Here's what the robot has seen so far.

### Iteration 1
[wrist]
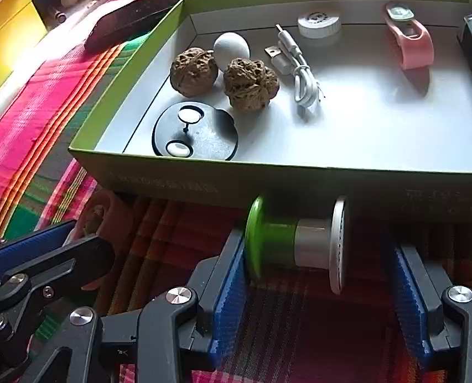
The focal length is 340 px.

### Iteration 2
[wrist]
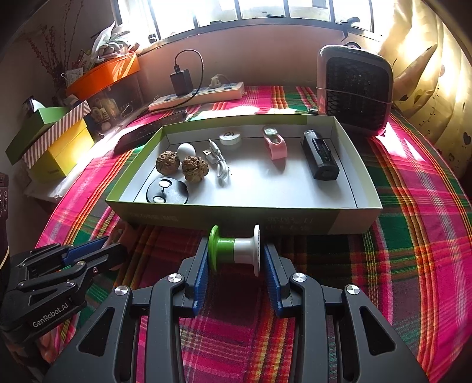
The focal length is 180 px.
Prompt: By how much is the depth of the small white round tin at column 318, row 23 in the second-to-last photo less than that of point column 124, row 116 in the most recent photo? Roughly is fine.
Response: 0.30 metres.

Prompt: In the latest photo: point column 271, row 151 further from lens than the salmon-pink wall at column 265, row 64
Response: Nope.

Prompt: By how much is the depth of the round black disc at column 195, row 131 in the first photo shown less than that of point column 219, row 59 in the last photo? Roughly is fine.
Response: 0.27 metres.

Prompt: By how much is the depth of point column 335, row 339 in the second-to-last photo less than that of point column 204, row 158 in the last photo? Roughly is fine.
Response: 0.11 metres.

